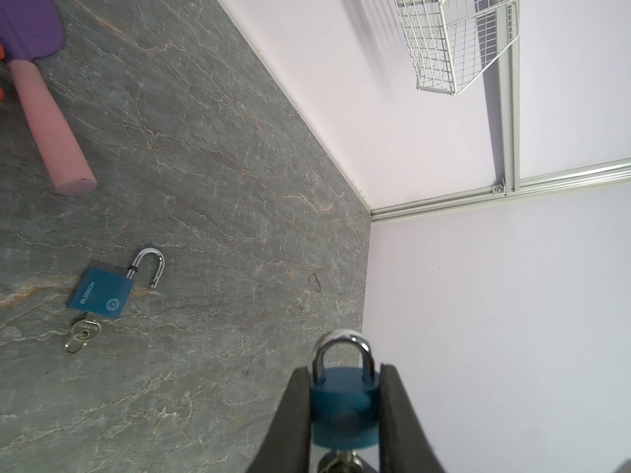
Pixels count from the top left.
**Question:** the spot at pixel 136,316 further than 0.6 m from cam
Write 1 for yes and 0 for no.
**Answer:** 0

**Question:** At what distance from the camera does the blue padlock located at 344,405 appear? In m, please. Digits only.
**Answer:** 0.074

**Question:** What's the depth to the spot at pixel 71,282? In m, please. Digits only.
**Answer:** 0.251

**Question:** In terms of distance from the camera, does the spot at pixel 83,275 exceed the spot at pixel 561,367? Write 1 for yes and 0 for no.
**Answer:** 0

